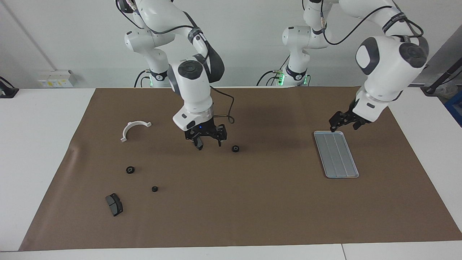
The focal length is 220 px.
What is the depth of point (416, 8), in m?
1.57
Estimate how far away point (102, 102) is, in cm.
115.9
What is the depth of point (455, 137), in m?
1.08
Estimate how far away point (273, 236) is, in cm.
79.7
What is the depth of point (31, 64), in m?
1.78
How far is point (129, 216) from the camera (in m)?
0.83
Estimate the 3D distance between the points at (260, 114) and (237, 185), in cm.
40.3
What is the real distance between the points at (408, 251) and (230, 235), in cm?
63.4
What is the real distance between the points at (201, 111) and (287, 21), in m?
1.30
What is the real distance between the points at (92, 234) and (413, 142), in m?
1.42
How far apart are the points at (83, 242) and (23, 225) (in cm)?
24.3
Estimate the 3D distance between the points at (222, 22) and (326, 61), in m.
0.95
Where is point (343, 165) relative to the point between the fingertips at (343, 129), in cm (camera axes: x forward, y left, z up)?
15.8, -7.8, -15.7
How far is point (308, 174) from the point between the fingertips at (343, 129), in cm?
24.9
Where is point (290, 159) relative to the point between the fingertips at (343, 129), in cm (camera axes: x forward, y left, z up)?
17.5, 14.9, -13.3
